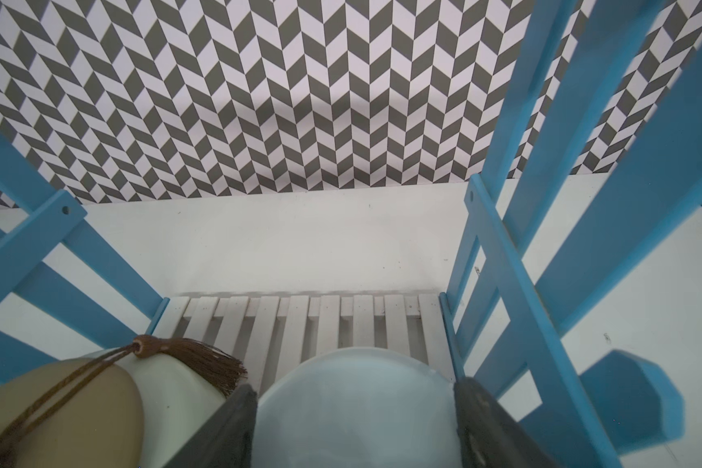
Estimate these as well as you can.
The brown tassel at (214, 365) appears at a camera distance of 6.4in.
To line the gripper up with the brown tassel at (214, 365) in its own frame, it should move 3.1in to the left and 2.0in down.
